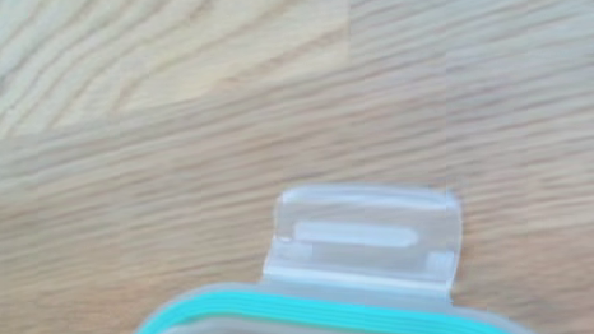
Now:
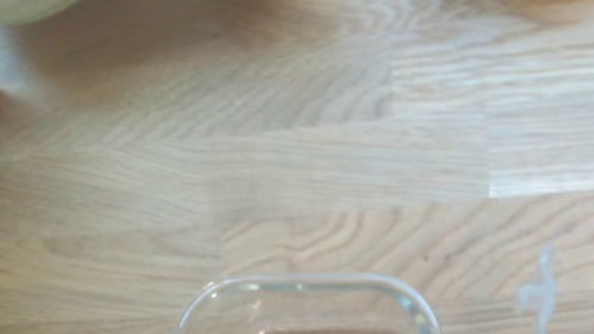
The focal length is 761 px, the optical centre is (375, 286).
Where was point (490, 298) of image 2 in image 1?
[45, 134]
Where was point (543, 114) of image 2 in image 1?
out of view
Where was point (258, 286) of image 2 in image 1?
out of view
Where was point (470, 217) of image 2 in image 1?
[37, 11]
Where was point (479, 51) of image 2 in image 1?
out of view
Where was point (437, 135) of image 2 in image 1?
out of view
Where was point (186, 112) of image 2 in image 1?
out of view
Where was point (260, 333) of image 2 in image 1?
out of view
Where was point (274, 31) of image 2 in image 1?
out of view
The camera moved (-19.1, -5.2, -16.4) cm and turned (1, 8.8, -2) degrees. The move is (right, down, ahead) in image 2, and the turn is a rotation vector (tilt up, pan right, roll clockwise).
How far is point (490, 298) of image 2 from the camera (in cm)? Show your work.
Same point in image 1: (45, 134)
Lens distortion: small
With the camera's turn undone = (45, 134) rotated by (-1, -8.8, 2) degrees = (-97, 121)
Disparity in x = -97 - 490 = -587 px
Pixels from centre = -97 - 375 = -472 px
Depth = (focal length * move right - pixels from centre * move ahead) / disparity = (761 * (-19.1) - (-472) * (-16.4)) / (-587) = (-14535.1 - 7740.8) / (-587) = -22275.9 / (-587) = 37.9 cm
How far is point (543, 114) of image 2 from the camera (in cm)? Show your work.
Same point in image 1: out of view, so can't triangulate
Depth by eye ~ 39.6 cm
